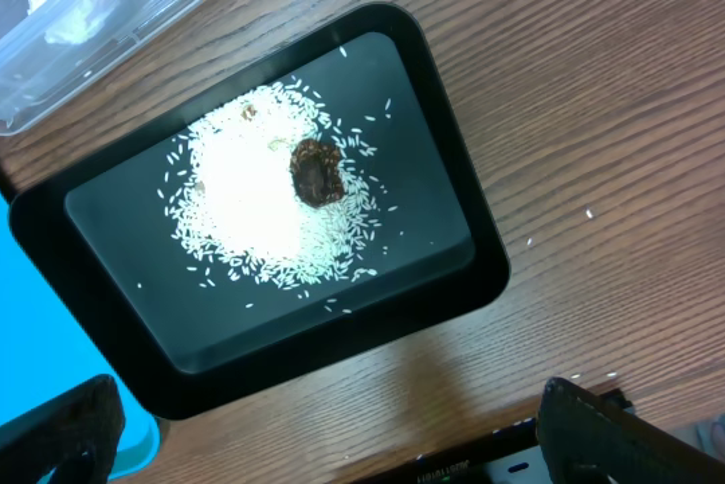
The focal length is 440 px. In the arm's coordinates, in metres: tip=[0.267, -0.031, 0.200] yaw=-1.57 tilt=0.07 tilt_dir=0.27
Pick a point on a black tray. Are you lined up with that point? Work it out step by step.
Black tray: at (189, 363)
Spot straight below the gripper: (335, 183)
Offset right in the picture ≈ -0.114 m
Offset up in the picture ≈ -0.149 m
Picture right, in the arm's axes = (cos(yaw), sin(yaw)) = (cos(-1.57), sin(-1.57)) = (0.001, -1.000)
Picture up, in the arm's axes = (-sin(yaw), cos(yaw)) = (1.000, 0.001)
Move = offset right × picture right + offset up × picture up = -0.114 × (0.001, -1.000) + (-0.149) × (1.000, 0.001) = (-0.149, 0.114) m
Goal = tip + move = (0.267, -0.031) + (-0.149, 0.114) = (0.118, 0.083) m
Length of the move = √((-0.149)² + 0.114²) = 0.188 m
Lined up (within 0.02 m)? 0.188 ≥ 0.02, so no
